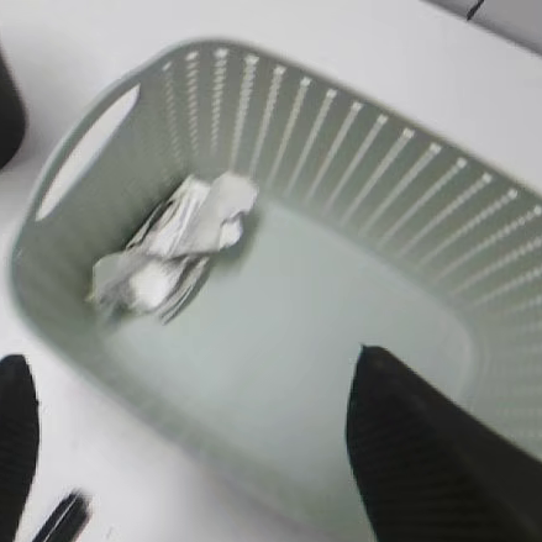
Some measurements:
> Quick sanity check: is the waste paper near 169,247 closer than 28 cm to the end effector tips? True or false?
true
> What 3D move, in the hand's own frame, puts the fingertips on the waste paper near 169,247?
left 0.9 cm, then down 2.9 cm, then forward 15.2 cm
